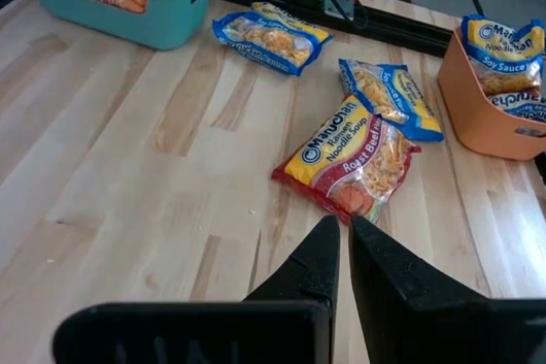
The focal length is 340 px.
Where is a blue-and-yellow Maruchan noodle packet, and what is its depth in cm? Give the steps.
Location: (271, 37)
Opposite edges: (227, 15), (315, 58)
Apparent size = √((315 - 227)² + (58 - 15)²) = 98 px
True size ≈ 14.1 cm
Depth = focal length × true size / apparent size = 340 × 14.1 / 98 = 48.9 cm
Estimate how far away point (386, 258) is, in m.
0.076
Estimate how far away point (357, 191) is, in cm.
33.4
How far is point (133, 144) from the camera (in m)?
0.333
